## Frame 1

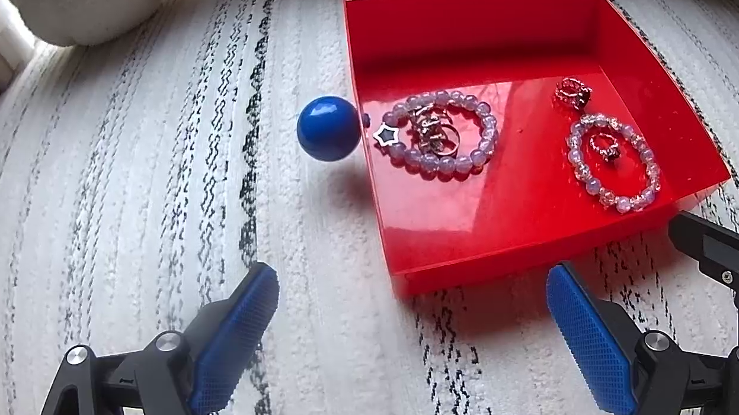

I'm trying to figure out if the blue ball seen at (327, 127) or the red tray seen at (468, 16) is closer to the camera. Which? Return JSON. {"result": "blue ball"}
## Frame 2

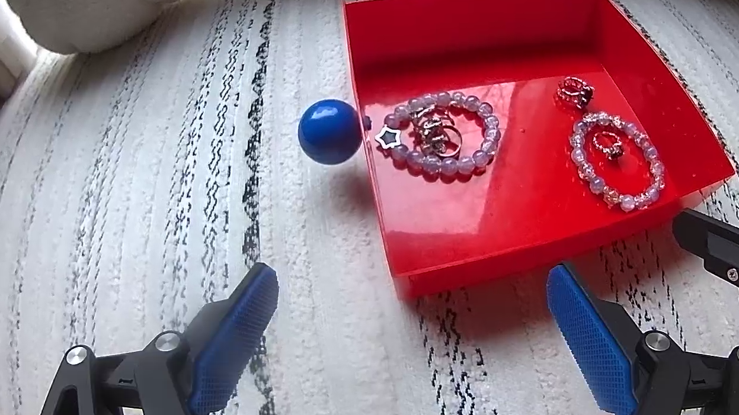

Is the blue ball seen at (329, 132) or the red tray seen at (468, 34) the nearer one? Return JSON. {"result": "blue ball"}
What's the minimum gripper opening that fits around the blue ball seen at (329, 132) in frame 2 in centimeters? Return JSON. {"result_cm": 3.2}
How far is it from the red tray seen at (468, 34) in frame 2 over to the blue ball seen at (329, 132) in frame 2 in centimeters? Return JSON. {"result_cm": 13.5}
